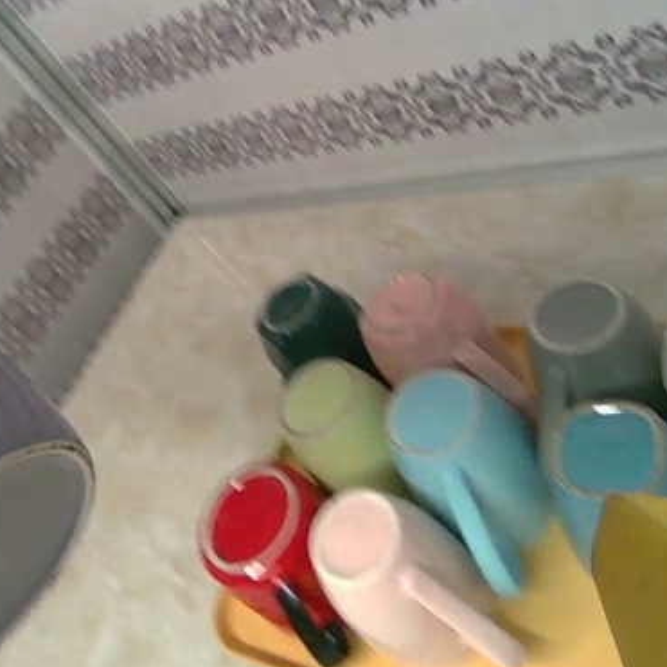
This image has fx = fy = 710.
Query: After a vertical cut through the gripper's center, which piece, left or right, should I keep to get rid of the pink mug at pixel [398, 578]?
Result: left
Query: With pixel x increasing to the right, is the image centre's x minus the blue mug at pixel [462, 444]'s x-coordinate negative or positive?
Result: negative
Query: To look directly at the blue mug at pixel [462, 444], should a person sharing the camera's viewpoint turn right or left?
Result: right
